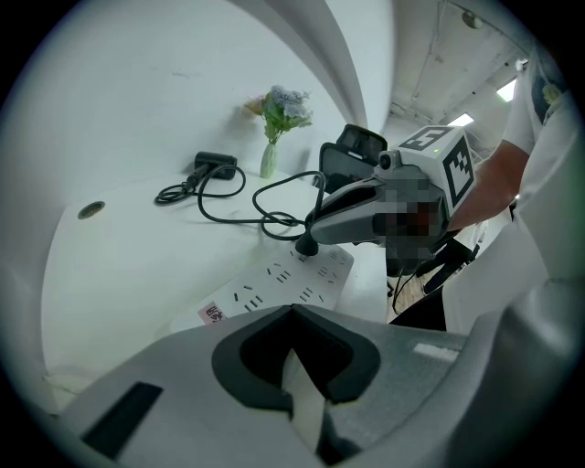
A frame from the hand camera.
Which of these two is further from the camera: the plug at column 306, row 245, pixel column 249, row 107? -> Pixel column 249, row 107
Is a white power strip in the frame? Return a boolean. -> True
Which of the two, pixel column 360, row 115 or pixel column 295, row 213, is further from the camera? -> Pixel column 360, row 115
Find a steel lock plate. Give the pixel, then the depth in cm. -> No steel lock plate in view
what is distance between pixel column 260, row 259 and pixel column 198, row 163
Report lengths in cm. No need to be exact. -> 36 cm
